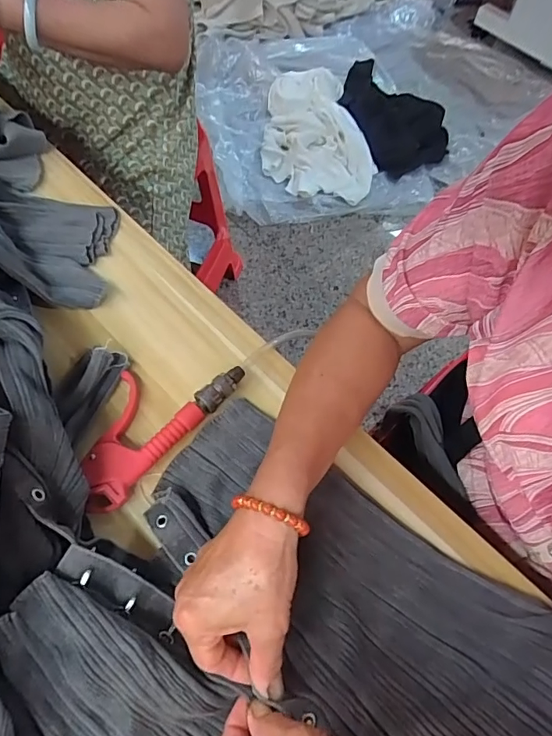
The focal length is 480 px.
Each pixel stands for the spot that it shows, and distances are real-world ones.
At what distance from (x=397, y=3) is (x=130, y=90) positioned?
1.918 metres

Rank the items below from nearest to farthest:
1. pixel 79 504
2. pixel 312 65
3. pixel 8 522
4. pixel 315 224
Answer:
1. pixel 8 522
2. pixel 79 504
3. pixel 315 224
4. pixel 312 65

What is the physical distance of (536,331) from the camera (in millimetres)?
281

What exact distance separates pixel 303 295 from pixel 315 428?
105.8 centimetres

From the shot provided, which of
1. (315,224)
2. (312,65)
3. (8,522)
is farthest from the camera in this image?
(312,65)

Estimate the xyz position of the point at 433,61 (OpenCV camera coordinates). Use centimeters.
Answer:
(62.1, -121.3, 189.3)

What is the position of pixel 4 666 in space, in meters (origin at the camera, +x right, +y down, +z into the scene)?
(-0.168, 0.184, 0.296)

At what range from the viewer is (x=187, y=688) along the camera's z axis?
316mm

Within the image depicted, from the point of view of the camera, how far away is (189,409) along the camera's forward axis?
42.4cm

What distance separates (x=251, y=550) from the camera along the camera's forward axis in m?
0.306

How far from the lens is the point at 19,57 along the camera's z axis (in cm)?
70.4

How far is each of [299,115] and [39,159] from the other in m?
1.255

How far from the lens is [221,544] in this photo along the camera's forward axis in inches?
12.71

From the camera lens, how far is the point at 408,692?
33.8cm

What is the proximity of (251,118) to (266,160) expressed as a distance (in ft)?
0.725

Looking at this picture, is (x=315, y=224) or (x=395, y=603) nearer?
(x=395, y=603)

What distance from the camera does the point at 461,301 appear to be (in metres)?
0.317

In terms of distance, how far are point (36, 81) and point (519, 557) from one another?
876 millimetres

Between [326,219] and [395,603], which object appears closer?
[395,603]

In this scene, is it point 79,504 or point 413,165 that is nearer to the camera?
point 79,504

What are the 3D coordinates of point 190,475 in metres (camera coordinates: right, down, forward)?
(-0.073, 0.092, 0.410)

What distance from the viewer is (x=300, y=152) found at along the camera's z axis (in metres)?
1.552

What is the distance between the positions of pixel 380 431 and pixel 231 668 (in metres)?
0.298
